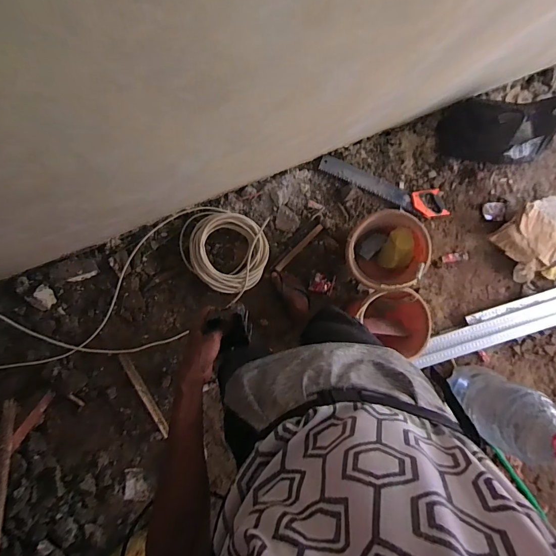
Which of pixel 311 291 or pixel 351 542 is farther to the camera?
pixel 311 291

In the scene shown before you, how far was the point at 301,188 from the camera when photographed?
1.400 meters

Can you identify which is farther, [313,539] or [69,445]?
[69,445]

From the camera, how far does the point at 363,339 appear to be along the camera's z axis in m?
0.744

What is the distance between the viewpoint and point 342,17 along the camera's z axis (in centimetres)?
43.7

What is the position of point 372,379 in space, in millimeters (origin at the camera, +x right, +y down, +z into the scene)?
(124, 134, 527)

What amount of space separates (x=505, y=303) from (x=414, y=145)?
0.762 meters

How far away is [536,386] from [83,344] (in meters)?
1.841

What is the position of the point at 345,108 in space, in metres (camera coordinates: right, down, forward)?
(0.165, -0.438, 0.877)

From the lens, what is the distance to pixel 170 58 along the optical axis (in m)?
0.359

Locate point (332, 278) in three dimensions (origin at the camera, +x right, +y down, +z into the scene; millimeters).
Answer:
(202, -12, 1452)

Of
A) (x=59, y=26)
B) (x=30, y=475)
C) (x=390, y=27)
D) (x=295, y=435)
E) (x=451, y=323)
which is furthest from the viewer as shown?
(x=451, y=323)

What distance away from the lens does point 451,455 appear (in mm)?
392

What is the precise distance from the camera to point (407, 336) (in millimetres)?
1366

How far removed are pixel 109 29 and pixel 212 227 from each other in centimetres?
99.9

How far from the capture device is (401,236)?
1.303 meters

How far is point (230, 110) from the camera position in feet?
1.840

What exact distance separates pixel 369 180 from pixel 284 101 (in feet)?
2.940

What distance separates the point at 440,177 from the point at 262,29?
1372 millimetres

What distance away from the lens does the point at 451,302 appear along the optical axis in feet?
5.251

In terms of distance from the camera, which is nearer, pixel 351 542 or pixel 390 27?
pixel 351 542

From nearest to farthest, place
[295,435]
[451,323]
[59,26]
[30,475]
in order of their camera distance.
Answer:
1. [59,26]
2. [295,435]
3. [30,475]
4. [451,323]

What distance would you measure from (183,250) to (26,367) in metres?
0.693
